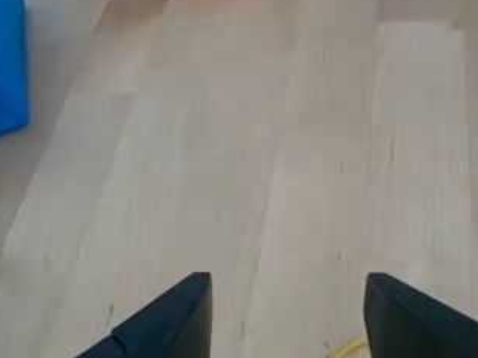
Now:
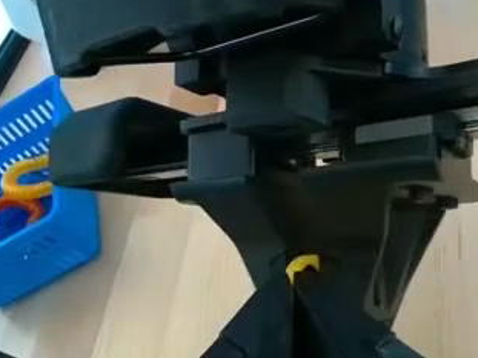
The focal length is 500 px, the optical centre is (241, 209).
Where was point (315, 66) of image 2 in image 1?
moved
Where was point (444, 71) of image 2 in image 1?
moved
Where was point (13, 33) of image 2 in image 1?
out of view
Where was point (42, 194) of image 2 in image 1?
out of view
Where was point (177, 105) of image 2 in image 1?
out of view
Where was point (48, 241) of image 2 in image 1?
out of view
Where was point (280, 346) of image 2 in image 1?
on the gripper
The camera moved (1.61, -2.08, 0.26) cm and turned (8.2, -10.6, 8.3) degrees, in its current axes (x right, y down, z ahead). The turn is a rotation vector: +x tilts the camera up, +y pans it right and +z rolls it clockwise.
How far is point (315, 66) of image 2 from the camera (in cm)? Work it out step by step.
Match in image 1: it moved, so can't triangulate
Depth by eye ~ 11.1 cm
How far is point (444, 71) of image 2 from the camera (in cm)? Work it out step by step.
Match in image 1: it moved, so can't triangulate
Depth by eye ~ 11.2 cm
